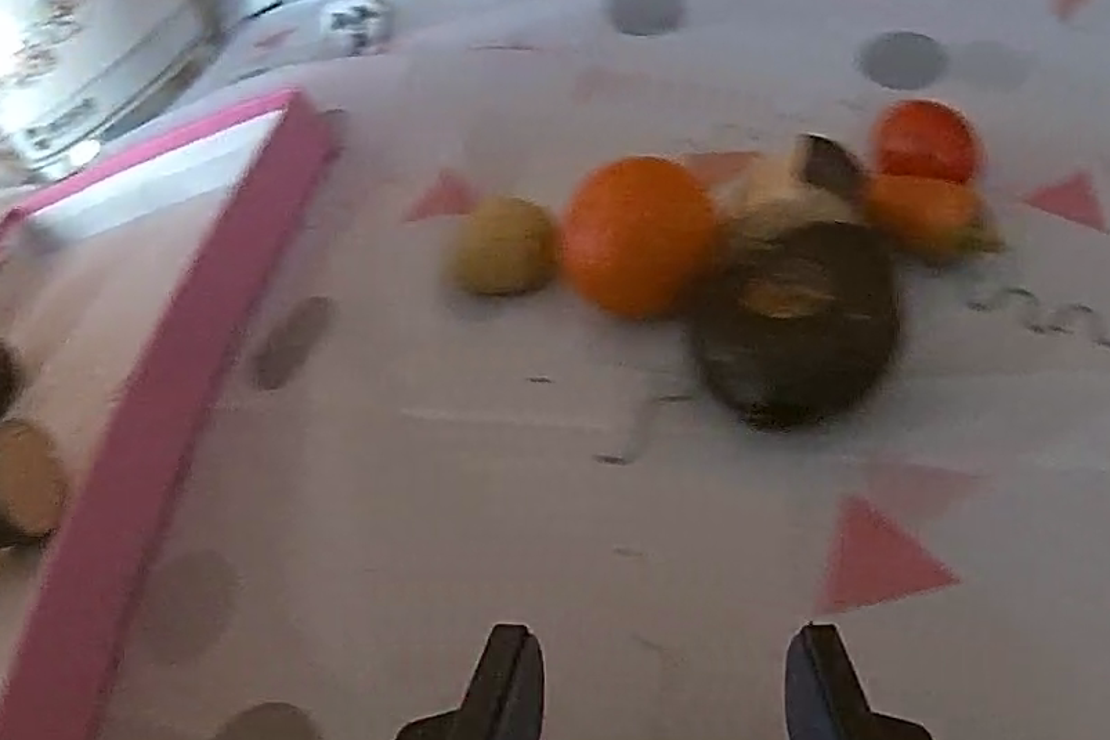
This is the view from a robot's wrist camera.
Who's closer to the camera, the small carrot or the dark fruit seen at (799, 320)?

The dark fruit.

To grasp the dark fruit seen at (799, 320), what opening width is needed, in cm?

4.4cm.

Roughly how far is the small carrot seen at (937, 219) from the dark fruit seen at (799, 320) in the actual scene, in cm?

5.5cm.

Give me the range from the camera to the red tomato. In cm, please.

21.0cm.

